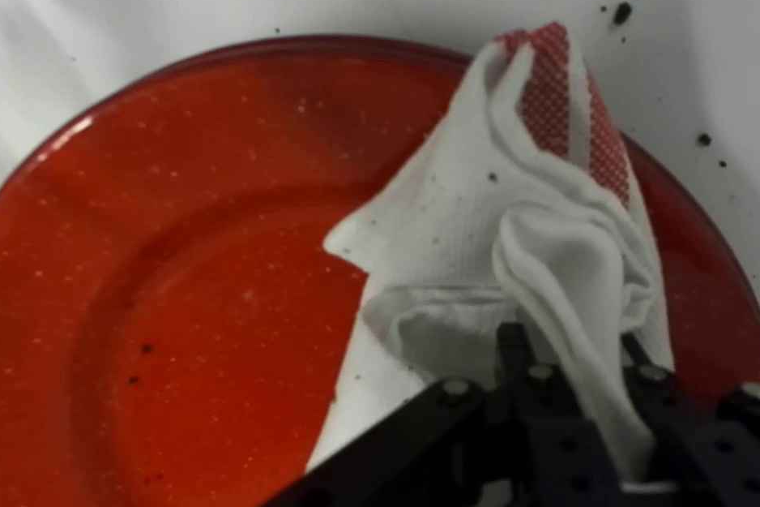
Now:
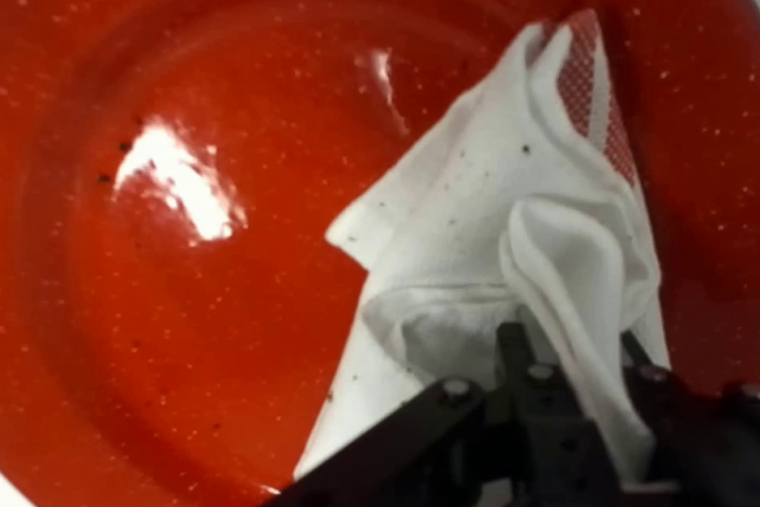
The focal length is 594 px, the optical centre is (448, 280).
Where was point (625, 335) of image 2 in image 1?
on the gripper
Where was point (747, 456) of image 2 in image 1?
on the gripper
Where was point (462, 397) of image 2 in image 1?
on the gripper
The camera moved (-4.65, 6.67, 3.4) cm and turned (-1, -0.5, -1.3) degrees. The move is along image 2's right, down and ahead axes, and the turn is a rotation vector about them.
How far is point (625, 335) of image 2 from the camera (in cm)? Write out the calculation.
Match in image 1: it moves with the camera, so can't triangulate
Depth by eye ~ 14.6 cm
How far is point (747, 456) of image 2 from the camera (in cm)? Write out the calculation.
Match in image 1: it moves with the camera, so can't triangulate
Depth by eye ~ 9.7 cm
